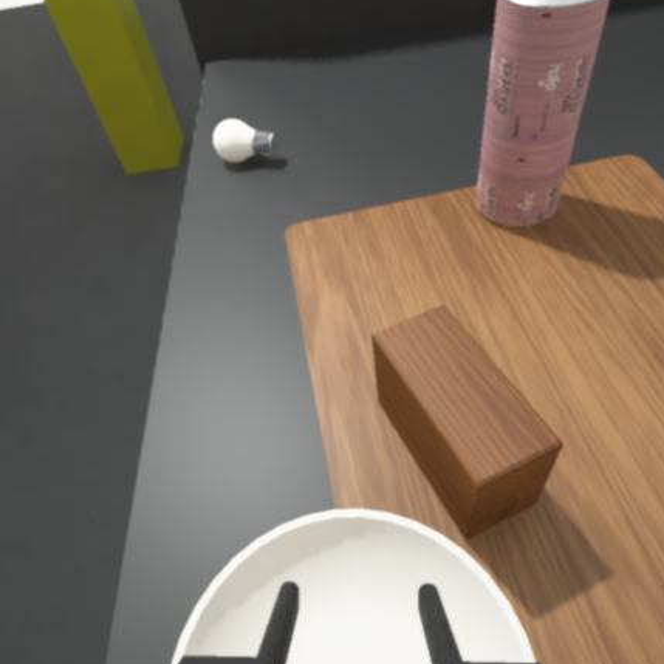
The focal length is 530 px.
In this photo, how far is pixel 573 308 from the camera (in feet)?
0.993

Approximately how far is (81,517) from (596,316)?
1321mm

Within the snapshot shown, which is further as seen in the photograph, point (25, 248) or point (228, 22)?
point (25, 248)

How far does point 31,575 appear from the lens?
1193 mm

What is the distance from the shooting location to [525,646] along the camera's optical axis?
171mm

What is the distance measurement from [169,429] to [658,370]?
25.6 centimetres

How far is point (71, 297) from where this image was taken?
5.960 ft

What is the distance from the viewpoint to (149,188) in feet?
7.245

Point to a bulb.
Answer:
[243,141]

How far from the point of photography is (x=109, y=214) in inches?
83.44

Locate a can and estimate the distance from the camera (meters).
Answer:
(537, 84), 0.282 meters

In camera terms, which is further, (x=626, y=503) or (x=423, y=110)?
(x=423, y=110)

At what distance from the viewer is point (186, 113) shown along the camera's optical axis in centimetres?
259.6

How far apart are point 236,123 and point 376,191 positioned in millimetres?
129

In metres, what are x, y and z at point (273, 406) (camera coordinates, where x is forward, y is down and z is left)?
(0.285, 0.040, 0.032)

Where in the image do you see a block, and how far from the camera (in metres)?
[462, 421], 0.200 metres

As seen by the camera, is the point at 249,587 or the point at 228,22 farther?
the point at 228,22

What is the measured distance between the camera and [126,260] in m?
1.913

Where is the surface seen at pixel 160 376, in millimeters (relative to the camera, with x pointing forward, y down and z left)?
(308, 26, 100)

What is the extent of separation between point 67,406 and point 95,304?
41.0cm
